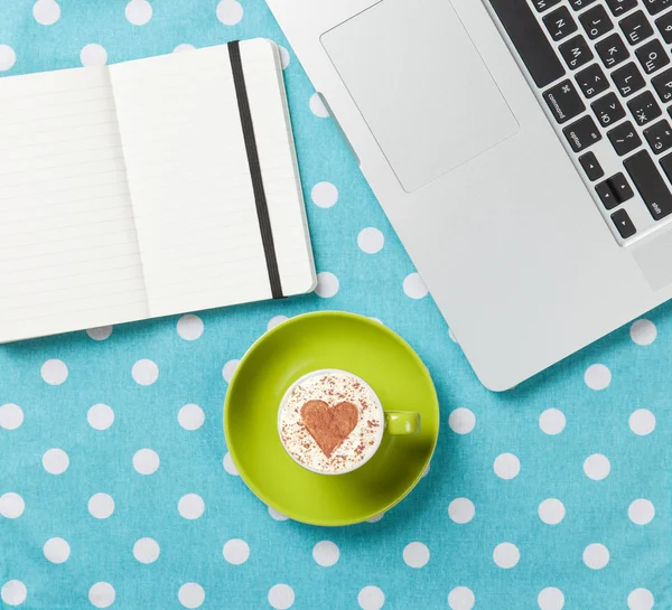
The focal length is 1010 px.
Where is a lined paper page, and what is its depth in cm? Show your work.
Pixel: (194, 180)
Edges: (174, 55), (214, 306)
Size in pixels = sqrt((214 - 174)^2 + (306 - 55)^2) = 254 px
True size ≈ 15.2 cm
Depth = focal length * true size / size in pixels = 1010 * 15.2 / 254 = 60.4 cm
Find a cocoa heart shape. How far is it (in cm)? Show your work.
Pixel: (329, 423)
Edges: (301, 418), (355, 425)
Size in pixels = sqrt((355 - 301)^2 + (425 - 418)^2) = 54 px
True size ≈ 3.1 cm
Depth = focal length * true size / size in pixels = 1010 * 3.1 / 54 = 58.0 cm
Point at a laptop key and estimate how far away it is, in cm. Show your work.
Pixel: (563, 101)
Edges: (556, 85), (572, 118)
Size in pixels = sqrt((572 - 556)^2 + (118 - 85)^2) = 37 px
True size ≈ 2.0 cm
Depth = focal length * true size / size in pixels = 1010 * 2.0 / 37 = 54.6 cm
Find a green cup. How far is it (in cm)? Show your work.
Pixel: (385, 416)
Edges: (280, 405), (419, 430)
Size in pixels = sqrt((419 - 280)^2 + (430 - 405)^2) = 141 px
True size ≈ 8.0 cm
Depth = focal length * true size / size in pixels = 1010 * 8.0 / 141 = 57.3 cm
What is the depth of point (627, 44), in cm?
56.2
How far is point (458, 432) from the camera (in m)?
0.625
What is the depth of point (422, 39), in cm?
57.7
